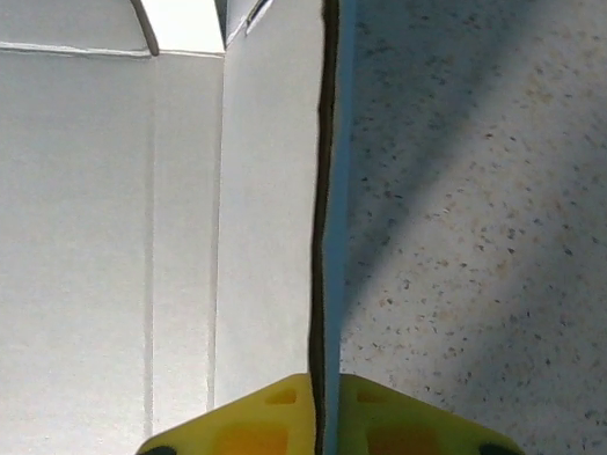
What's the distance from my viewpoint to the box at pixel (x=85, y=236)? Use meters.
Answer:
It's roughly 0.206 m from the lens.
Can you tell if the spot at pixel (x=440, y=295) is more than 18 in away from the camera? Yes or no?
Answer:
No.
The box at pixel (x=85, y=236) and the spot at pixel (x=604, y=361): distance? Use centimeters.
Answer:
My estimate is 24.7 cm.
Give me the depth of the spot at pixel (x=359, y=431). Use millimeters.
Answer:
Around 68 mm.
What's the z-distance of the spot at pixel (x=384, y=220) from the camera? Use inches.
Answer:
I'd estimate 7.9 in.
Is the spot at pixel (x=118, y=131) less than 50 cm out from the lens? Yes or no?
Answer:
Yes.
